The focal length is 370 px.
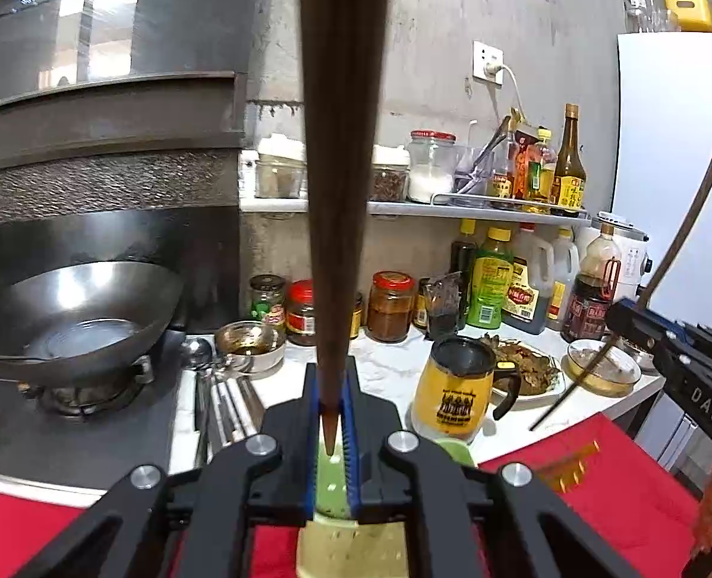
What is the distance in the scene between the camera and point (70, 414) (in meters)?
0.387

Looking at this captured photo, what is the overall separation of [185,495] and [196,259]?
649 millimetres

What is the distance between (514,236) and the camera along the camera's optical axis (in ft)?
2.707

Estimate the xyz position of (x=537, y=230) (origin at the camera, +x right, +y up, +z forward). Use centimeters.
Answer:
(45.3, 14.3, 82.4)

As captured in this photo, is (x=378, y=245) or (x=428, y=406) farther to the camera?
(x=378, y=245)

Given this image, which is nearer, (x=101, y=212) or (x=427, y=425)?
(x=427, y=425)

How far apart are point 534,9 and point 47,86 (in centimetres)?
110.6

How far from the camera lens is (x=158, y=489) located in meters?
0.058

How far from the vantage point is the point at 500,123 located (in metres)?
0.746

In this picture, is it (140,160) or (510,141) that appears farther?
(510,141)

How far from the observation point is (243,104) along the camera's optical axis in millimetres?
539

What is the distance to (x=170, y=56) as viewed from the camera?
0.456 metres

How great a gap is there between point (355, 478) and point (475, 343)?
439mm

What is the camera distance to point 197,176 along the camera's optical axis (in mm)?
595

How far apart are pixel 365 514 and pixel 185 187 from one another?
654 mm

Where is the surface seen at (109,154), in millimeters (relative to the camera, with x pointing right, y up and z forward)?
(-442, 247, 522)

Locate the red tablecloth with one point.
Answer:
(616, 478)

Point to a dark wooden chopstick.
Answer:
(342, 152)

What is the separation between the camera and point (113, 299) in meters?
0.545
